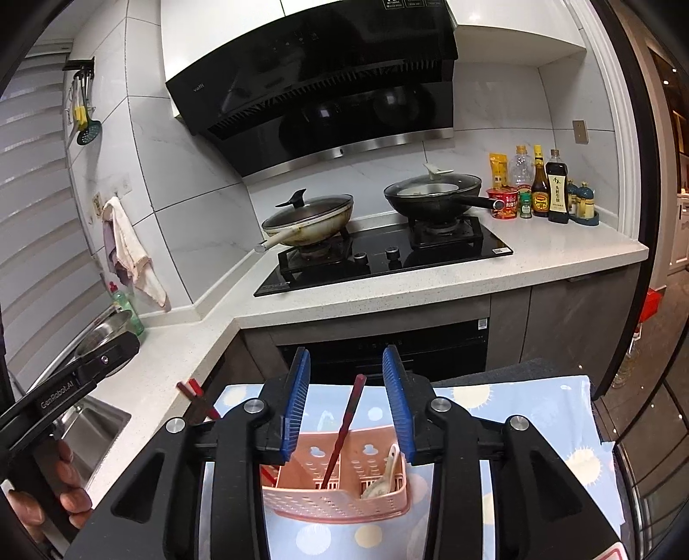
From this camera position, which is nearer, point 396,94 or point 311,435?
point 311,435

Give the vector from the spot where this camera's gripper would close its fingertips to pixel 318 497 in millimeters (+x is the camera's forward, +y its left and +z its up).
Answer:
(59, 26, -152)

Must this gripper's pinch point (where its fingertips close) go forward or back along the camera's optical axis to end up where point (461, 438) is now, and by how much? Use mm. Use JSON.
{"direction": "back", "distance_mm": 68}

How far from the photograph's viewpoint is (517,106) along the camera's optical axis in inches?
29.91

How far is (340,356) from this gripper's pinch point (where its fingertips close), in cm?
61.2

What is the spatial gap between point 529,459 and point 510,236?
843 millimetres

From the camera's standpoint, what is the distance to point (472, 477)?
0.157 feet

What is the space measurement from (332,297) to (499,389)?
1.408 ft

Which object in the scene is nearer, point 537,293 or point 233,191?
point 537,293

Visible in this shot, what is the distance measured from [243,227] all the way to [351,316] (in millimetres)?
677

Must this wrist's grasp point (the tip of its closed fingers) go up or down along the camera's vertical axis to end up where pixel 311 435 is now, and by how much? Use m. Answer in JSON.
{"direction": "down", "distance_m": 0.109}

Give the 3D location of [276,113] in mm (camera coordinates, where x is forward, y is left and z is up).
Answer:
(767, 245, 617)

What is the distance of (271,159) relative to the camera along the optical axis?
3.087 feet

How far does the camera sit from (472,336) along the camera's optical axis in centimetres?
64.5

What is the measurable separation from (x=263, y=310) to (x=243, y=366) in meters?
0.184

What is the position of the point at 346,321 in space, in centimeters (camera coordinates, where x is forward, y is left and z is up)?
(66.1, -0.2, -7.9)

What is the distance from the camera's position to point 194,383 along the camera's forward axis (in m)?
0.235

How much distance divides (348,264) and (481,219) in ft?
1.796

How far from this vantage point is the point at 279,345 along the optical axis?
733 mm

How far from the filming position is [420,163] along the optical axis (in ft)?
3.173

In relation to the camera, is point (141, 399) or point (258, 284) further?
point (258, 284)

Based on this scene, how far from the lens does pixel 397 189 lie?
0.798 m

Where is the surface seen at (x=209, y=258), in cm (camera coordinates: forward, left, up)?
(81.7, 46.2, 10.6)

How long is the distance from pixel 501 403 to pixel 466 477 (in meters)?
0.376

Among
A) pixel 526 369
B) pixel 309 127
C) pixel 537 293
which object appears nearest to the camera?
pixel 526 369

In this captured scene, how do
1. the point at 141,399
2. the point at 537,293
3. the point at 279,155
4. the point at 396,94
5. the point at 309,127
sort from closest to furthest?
the point at 141,399 → the point at 537,293 → the point at 396,94 → the point at 309,127 → the point at 279,155

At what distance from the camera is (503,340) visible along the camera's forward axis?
0.639 m
